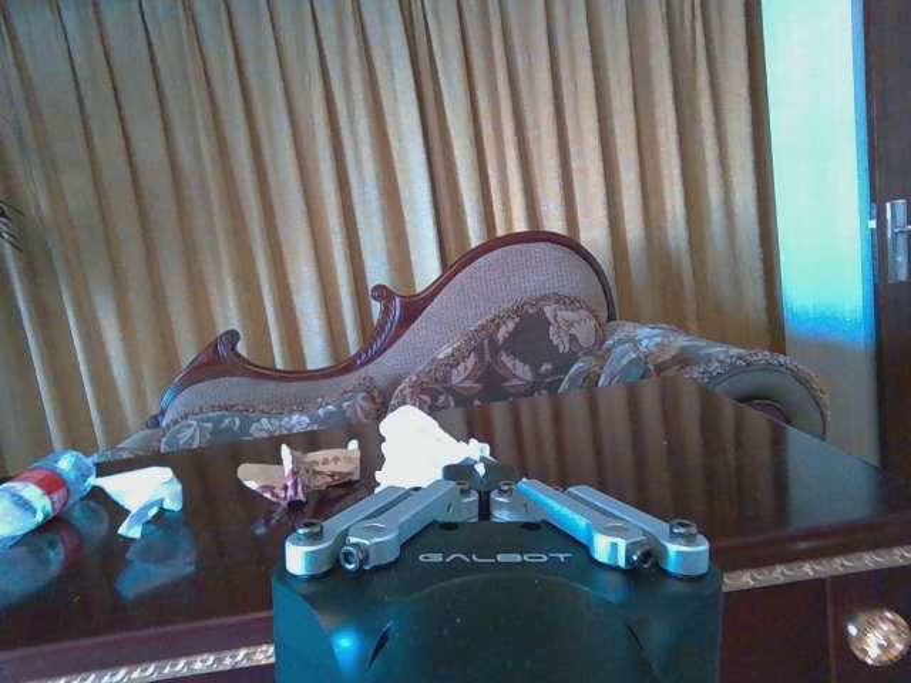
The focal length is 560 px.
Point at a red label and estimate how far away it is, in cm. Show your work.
Location: (39, 477)
Opposite edges: (29, 470), (65, 504)
Size in the image = √((65 − 29)² + (504 − 470)²) = 50 px
Physical size ≈ 5.3 cm
Distance from the camera = focal length × physical size / size in the image = 560 × 5.3 / 50 = 59.4 cm
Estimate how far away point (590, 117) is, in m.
2.456
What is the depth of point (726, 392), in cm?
114.1
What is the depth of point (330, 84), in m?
2.370
